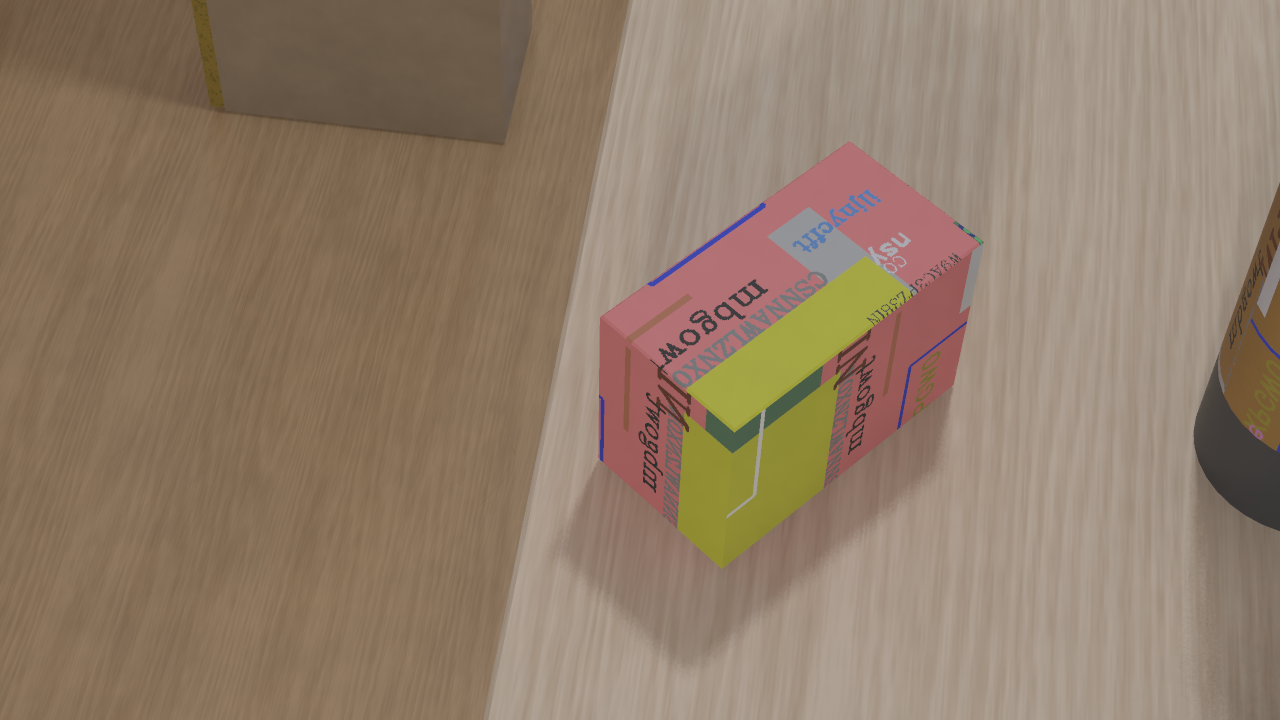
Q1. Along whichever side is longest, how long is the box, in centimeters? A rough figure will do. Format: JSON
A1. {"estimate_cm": 14}

